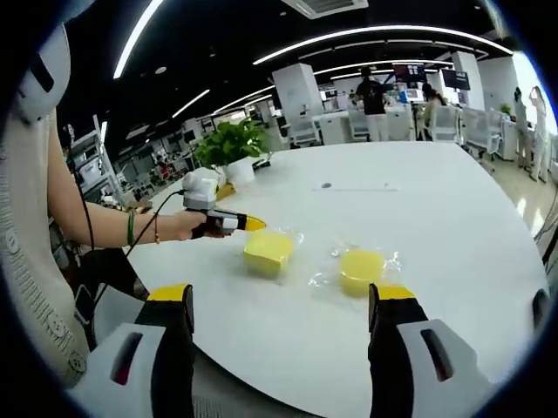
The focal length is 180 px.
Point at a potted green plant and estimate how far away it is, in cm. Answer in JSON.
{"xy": [231, 148], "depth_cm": 73.6}
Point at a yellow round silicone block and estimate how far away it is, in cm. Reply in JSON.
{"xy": [362, 266], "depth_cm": 26.3}
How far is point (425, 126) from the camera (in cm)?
182.2
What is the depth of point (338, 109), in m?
4.805
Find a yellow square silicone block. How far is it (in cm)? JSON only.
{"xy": [268, 249], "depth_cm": 36.8}
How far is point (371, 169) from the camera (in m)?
0.649
